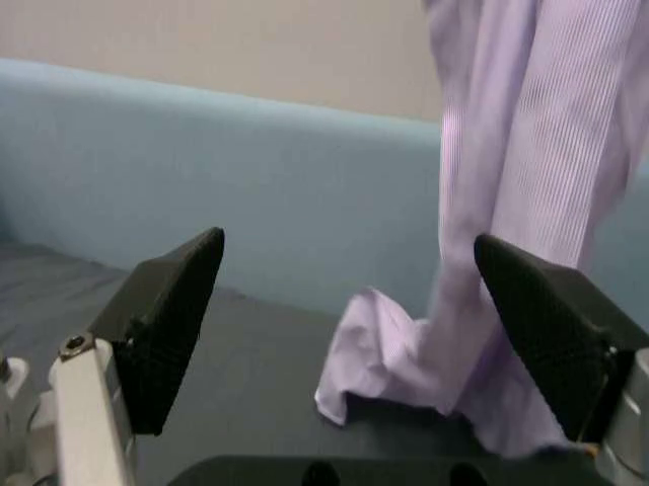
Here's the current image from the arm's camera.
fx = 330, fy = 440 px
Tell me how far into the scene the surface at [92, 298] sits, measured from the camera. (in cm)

It's 72.7 cm away.

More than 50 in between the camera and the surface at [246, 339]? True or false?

False

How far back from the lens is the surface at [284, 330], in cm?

68.9 cm from the camera.

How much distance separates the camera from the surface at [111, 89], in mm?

The depth is 754 mm.

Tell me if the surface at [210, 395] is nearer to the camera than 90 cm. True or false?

True

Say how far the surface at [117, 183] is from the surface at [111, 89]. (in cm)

I get 16.7 cm.

